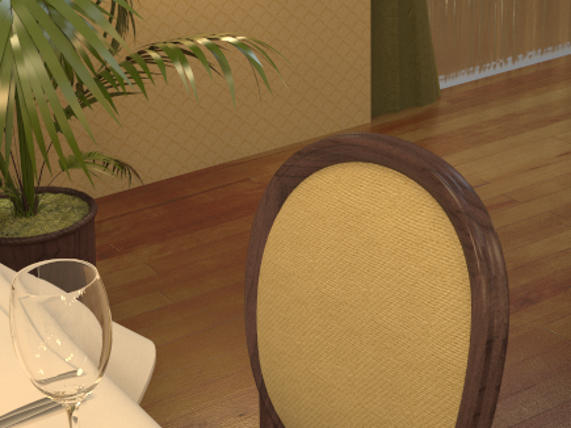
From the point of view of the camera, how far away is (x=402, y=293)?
4.25 ft

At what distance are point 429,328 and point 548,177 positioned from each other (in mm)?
2603

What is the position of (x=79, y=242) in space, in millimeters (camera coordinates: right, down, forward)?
(-509, 69, 2845)

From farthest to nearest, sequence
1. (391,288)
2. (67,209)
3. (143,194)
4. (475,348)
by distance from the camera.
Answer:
(143,194) → (67,209) → (391,288) → (475,348)

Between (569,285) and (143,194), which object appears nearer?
(569,285)

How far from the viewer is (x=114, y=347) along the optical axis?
64.4 inches

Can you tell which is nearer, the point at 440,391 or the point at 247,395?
the point at 440,391

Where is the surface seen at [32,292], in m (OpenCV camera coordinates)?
(-0.22, 0.07, 1.00)

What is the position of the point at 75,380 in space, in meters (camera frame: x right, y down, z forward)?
(-0.18, 0.14, 0.97)

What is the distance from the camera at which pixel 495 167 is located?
3869mm

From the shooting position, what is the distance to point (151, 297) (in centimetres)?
309

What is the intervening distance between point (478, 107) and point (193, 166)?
1165 mm

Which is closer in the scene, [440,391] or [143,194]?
[440,391]

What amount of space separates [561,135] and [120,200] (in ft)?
5.04

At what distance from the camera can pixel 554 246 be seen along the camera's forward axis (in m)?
3.30

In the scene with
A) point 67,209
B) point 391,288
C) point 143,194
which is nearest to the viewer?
point 391,288

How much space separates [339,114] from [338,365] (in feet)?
9.52

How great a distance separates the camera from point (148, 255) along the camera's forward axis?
333 cm

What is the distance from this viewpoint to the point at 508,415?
99.5 inches

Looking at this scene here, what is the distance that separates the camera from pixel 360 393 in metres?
1.36

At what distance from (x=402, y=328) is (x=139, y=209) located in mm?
2434

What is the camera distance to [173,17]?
3720 millimetres

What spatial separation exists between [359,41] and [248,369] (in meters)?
1.78
